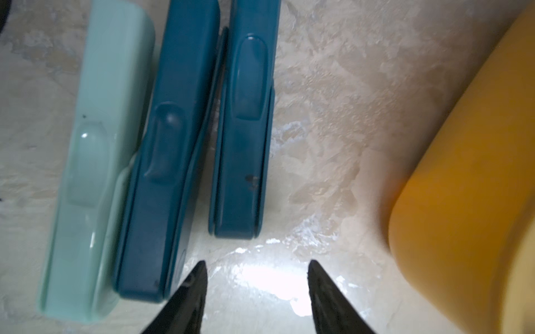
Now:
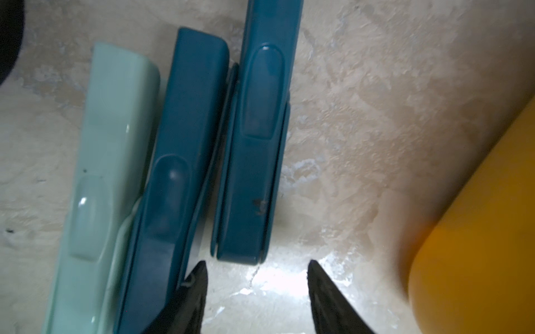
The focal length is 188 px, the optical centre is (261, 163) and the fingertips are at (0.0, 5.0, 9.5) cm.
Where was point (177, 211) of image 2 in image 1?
[175, 154]
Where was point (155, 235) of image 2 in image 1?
[154, 179]
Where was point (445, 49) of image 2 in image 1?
[411, 22]
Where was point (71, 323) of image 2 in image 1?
[69, 274]
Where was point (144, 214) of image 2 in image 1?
[143, 158]
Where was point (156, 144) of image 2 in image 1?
[153, 94]
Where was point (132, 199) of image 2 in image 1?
[129, 152]
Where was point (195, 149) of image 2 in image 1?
[191, 98]
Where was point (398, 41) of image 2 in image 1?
[371, 14]
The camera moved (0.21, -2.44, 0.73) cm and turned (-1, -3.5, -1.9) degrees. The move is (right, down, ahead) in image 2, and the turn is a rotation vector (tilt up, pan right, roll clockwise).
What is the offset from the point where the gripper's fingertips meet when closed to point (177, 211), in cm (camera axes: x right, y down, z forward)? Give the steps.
Same point in image 1: (175, 154)
Lens distortion: small
Corrected for the turn = (175, 154) rotated by (1, 3.5, 1.9) degrees = (189, 148)
Shift in y = 148 − 211 = -63 px
Pixels from centre = 148 − 163 = -15 px
Depth = (focal length × move down − pixels from centre × move ahead) ÷ shift = (188 × (-2.44) − (-15) × 0.73) ÷ (-63) = (-458.72 − (-10.95)) ÷ (-63) = -447.77 ÷ (-63) = 7.1 cm
Right of the camera = (x − centre x) × depth ÷ focal length = (177 − 261) × 7.1 ÷ 188 = -3.2 cm
Down from the camera = (y − centre y) × depth ÷ focal length = (211 − 163) × 7.1 ÷ 188 = 1.8 cm
From the fingertips = (right, down, depth) − fingertips = (-3.2, 1.8, 7.1) − (0.0, 5.0, 9.5) = (-3.2, -3.2, -2.4) cm
Between the fingers? no
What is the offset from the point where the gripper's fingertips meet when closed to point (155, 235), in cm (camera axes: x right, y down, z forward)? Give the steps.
Same point in image 1: (154, 179)
Lens distortion: small
Corrected for the turn = (154, 179) rotated by (1, 3.5, 1.9) degrees = (168, 172)
Shift in y = 172 − 235 = -63 px
Pixels from centre = 172 − 163 = 9 px
Depth = (focal length × move down − pixels from centre × move ahead) ÷ shift = (188 × (-2.44) − 9 × 0.73) ÷ (-63) = (-458.72 − 6.57) ÷ (-63) = -465.29 ÷ (-63) = 7.4 cm
Right of the camera = (x − centre x) × depth ÷ focal length = (155 − 261) × 7.4 ÷ 188 = -4.2 cm
Down from the camera = (y − centre y) × depth ÷ focal length = (235 − 163) × 7.4 ÷ 188 = 2.8 cm
From the fingertips = (right, down, depth) − fingertips = (-4.2, 2.8, 7.4) − (0.0, 5.0, 9.5) = (-4.2, -2.2, -2.1) cm
Between the fingers? no
